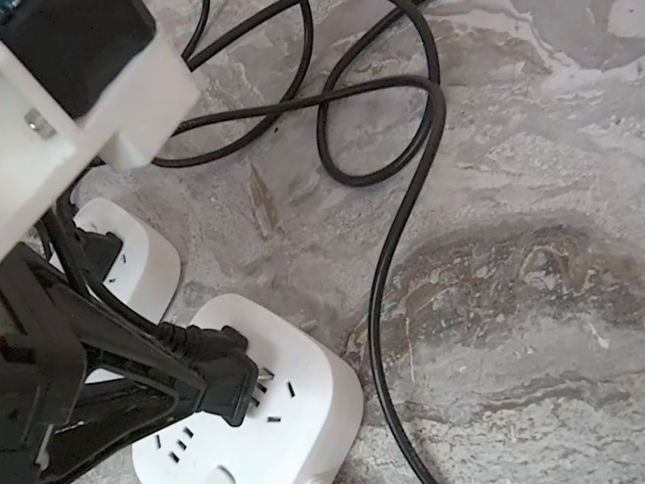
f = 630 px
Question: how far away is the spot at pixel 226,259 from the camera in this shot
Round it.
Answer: 14 inches

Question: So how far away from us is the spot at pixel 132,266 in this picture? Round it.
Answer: 14 inches

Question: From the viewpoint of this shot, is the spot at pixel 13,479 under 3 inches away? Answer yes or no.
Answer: no

